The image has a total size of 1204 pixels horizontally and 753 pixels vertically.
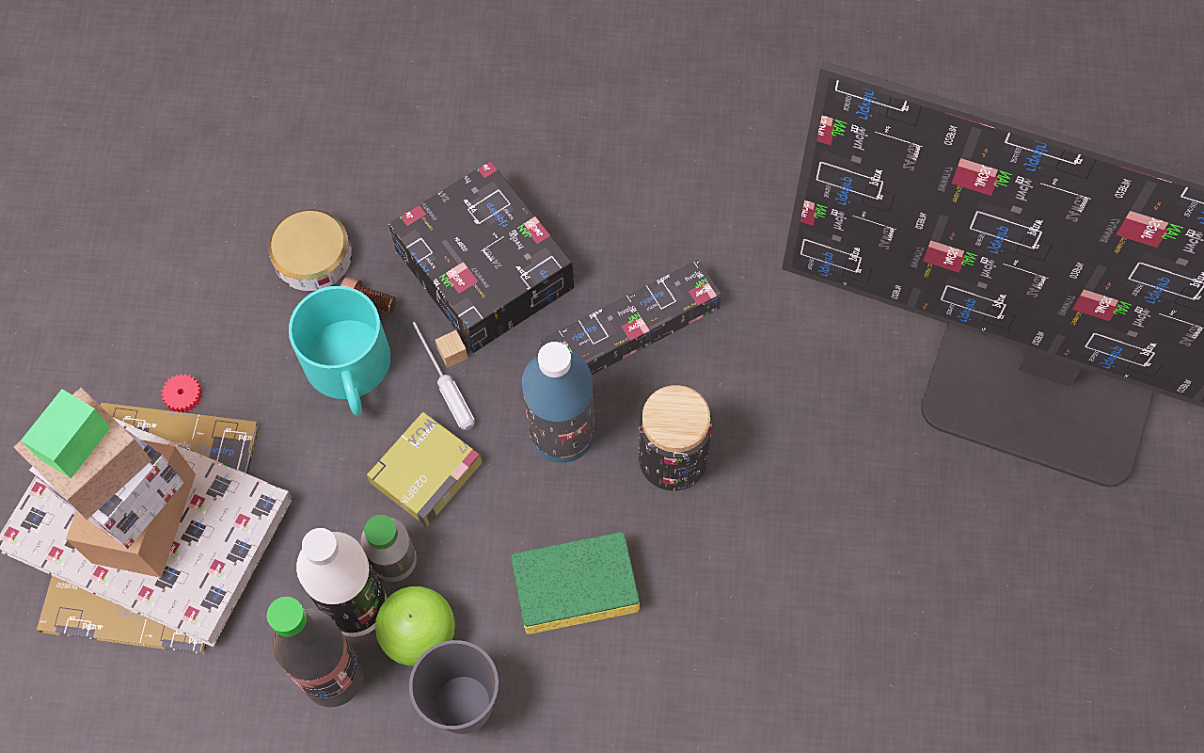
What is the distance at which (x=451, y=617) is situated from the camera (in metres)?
1.499

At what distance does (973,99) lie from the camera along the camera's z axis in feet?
5.826

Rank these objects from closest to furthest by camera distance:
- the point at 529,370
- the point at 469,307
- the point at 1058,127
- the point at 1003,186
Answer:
the point at 1003,186 → the point at 529,370 → the point at 469,307 → the point at 1058,127

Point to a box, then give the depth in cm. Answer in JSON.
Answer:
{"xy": [483, 256], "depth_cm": 163.7}

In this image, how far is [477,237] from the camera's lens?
5.401 ft

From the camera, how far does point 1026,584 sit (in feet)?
5.088

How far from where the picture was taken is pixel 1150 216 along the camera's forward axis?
129.4 centimetres

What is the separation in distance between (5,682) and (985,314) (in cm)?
101.7

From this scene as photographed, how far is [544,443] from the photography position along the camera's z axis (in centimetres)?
157.1

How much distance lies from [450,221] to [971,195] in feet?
1.838

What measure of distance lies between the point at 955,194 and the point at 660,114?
0.489 meters

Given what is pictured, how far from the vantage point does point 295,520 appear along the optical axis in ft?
5.216

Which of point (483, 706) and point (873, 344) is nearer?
point (483, 706)

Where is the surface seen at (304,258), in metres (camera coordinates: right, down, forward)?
(-0.315, -0.125, 1.669)

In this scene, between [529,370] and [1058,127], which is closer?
[529,370]

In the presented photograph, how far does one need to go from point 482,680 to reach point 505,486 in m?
0.203

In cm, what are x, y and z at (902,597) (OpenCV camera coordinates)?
(29.5, 21.7, 154.8)

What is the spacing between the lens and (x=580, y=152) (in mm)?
1756
